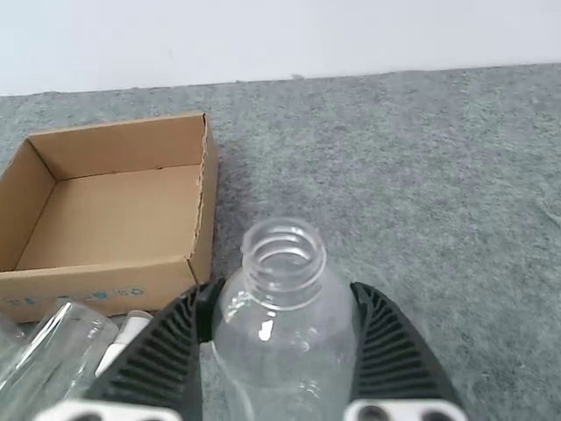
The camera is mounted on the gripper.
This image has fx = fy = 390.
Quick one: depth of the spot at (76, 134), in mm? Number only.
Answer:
339
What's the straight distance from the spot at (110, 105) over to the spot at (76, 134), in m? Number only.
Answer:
0.143
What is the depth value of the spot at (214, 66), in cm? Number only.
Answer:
46.4
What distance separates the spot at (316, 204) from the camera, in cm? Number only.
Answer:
32.7
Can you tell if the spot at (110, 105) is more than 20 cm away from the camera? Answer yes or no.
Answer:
yes
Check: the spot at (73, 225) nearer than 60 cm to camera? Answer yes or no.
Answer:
yes
